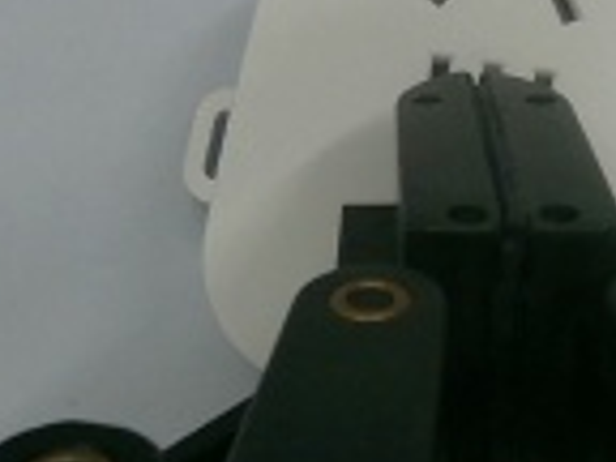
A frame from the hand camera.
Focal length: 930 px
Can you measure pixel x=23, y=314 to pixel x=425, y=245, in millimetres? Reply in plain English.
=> Around 88 mm, point to point.
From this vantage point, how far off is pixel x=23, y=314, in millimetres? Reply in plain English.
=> Roughly 147 mm from the viewpoint.
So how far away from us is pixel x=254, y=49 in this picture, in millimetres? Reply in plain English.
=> Its depth is about 119 mm.
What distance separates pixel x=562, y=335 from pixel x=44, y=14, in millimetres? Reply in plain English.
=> Around 114 mm.
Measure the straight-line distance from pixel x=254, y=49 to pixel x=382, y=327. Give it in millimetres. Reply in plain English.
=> Roughly 59 mm.
